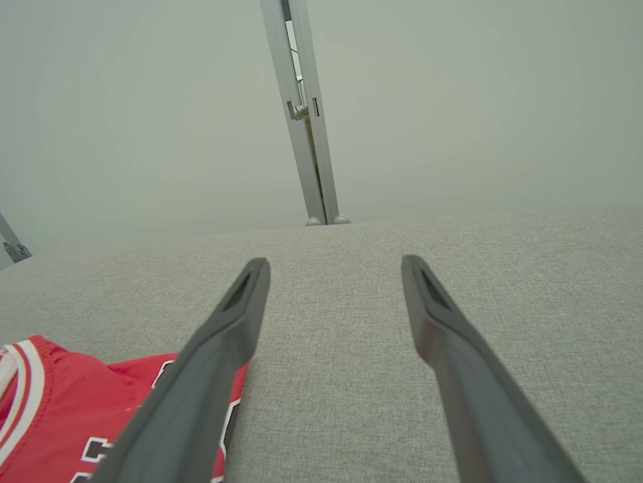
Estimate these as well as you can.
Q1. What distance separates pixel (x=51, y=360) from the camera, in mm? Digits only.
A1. 269

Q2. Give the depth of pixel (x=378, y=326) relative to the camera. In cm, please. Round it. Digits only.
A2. 28

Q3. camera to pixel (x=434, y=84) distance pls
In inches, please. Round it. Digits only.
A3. 24

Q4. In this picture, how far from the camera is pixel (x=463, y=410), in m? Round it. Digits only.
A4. 0.06

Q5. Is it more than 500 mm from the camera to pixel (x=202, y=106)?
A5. yes

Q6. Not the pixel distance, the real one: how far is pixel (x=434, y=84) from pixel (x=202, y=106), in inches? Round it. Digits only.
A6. 19

